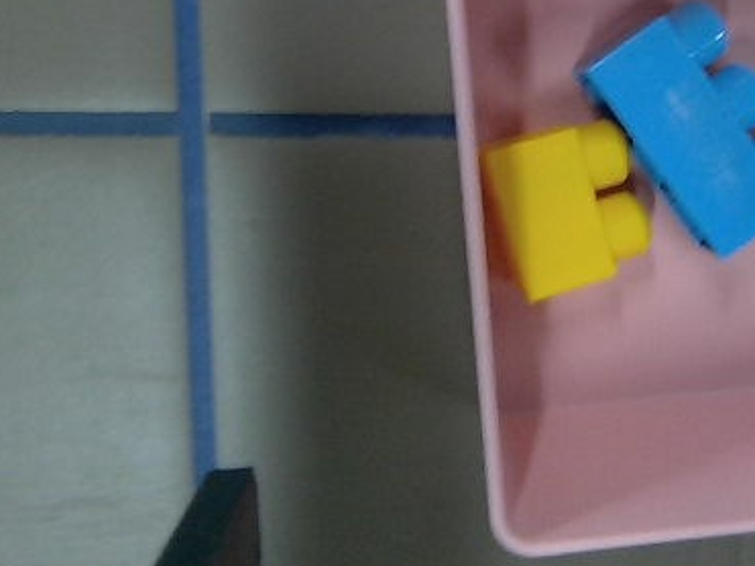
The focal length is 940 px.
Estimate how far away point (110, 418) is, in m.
0.394
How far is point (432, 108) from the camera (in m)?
0.397
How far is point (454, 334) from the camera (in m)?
0.408
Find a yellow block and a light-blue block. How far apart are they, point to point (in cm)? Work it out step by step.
Yellow block: pixel (566, 231), depth ~ 37.5 cm
Light-blue block: pixel (688, 119), depth ~ 37.3 cm
Difference across the image ~ 6.6 cm
Depth difference = 37.5 - 37.3 = 0.2 cm
Total distance = sqrt(difference across the image**2 + depth difference**2) = sqrt(6.6**2 + 0.2**2) = 6.6 cm
